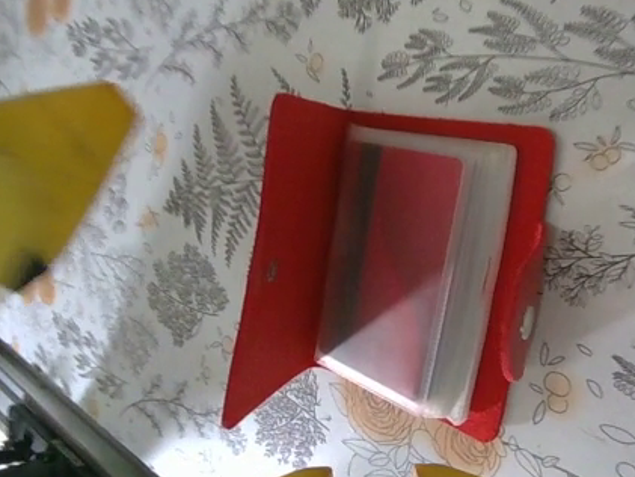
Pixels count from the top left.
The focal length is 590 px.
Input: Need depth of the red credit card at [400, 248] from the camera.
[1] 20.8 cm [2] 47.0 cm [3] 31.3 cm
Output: [1] 20.8 cm
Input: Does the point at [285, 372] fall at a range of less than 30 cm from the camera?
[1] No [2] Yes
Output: [2] Yes
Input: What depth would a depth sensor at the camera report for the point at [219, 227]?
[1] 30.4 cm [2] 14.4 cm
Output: [1] 30.4 cm
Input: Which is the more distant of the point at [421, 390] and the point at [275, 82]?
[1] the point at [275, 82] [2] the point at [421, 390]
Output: [1] the point at [275, 82]
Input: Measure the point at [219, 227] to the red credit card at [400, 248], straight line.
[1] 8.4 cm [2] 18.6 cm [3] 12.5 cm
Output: [3] 12.5 cm
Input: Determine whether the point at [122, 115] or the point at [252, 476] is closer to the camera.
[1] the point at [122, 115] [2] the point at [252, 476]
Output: [1] the point at [122, 115]
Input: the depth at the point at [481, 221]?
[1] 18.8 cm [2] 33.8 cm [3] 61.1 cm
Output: [1] 18.8 cm
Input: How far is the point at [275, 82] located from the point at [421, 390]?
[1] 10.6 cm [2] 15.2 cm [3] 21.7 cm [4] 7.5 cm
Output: [2] 15.2 cm
